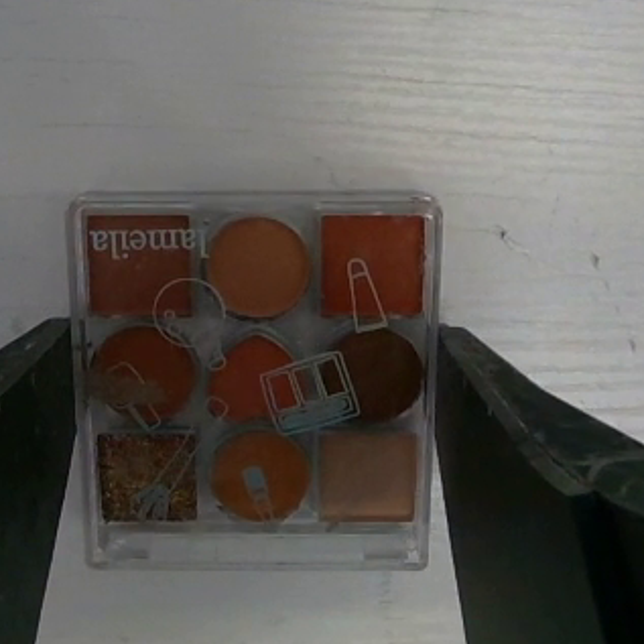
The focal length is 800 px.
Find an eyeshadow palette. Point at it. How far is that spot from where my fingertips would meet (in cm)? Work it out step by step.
Where the fingertips would meet: pixel (256, 343), depth ~ 14.9 cm
Eyeshadow palette: pixel (256, 297), depth ~ 14.0 cm
Ahead = object depth - fingertip depth = 14.0 - 14.9 = -0.9 cm
Right of the fingertips ~ 0.0 cm
Down from the fingertips ~ -0.9 cm
Distance = sqrt(ahead**2 + right**2 + down**2) = sqrt((-0.9)**2 + 0.0**2 + (-0.9)**2) = 1.3 cm
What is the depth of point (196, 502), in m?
0.148
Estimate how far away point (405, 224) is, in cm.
13.9
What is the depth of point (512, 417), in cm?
9.6
